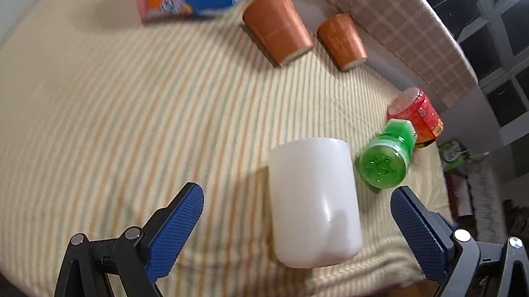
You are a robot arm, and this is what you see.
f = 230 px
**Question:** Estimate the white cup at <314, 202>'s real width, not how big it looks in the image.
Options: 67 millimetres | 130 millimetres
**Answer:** 67 millimetres

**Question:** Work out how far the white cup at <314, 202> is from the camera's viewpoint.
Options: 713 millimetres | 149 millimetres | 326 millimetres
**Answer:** 149 millimetres

